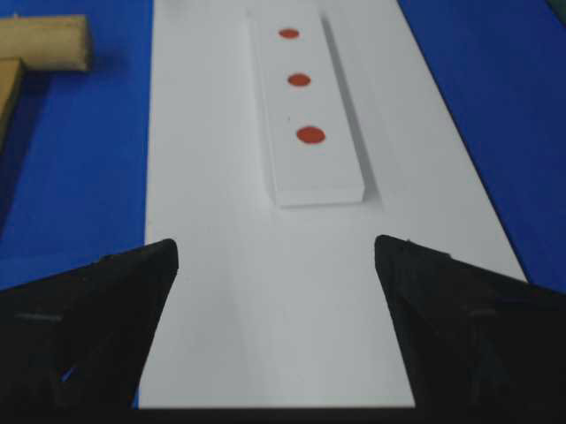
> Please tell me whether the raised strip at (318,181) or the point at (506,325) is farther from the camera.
The raised strip at (318,181)
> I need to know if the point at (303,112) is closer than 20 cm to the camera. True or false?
False
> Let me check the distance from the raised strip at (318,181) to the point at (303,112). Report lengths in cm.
7 cm
